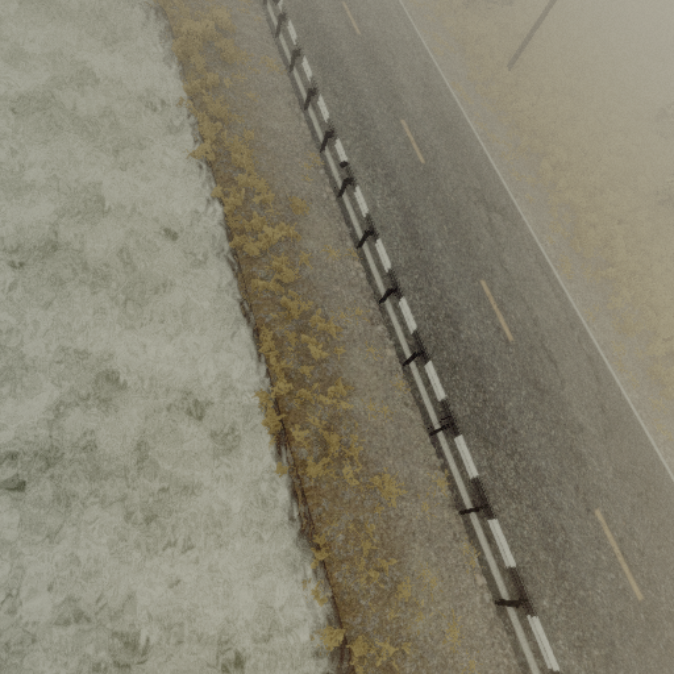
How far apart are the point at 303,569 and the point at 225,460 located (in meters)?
2.93

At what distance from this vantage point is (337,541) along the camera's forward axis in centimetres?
919

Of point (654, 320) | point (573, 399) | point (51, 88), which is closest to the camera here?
point (573, 399)

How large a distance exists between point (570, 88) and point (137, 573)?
94.4 ft

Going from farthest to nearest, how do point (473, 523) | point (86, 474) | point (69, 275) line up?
1. point (69, 275)
2. point (473, 523)
3. point (86, 474)

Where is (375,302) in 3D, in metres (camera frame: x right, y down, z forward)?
(1.18, -1.01, 12.30)

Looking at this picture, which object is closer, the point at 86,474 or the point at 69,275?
the point at 86,474

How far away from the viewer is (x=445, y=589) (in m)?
9.25

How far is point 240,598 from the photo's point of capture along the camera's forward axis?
870cm

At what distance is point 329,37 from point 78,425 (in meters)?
17.1

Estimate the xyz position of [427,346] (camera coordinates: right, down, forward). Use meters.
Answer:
(2.61, 0.29, 11.87)

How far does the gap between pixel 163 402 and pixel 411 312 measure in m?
6.96

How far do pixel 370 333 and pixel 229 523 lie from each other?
585 cm

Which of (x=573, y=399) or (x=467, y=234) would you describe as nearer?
(x=573, y=399)

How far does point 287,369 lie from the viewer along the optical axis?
10.7 m

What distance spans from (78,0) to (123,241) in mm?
10211

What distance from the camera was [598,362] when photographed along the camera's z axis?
13.6 metres

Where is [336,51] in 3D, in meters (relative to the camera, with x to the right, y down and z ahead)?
(0.03, -11.42, 17.09)

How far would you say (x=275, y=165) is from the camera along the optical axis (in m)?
13.7

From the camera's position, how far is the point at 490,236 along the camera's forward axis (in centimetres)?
1473

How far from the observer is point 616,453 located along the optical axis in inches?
472

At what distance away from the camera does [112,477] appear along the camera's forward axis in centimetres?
908

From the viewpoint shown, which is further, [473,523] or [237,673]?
[473,523]
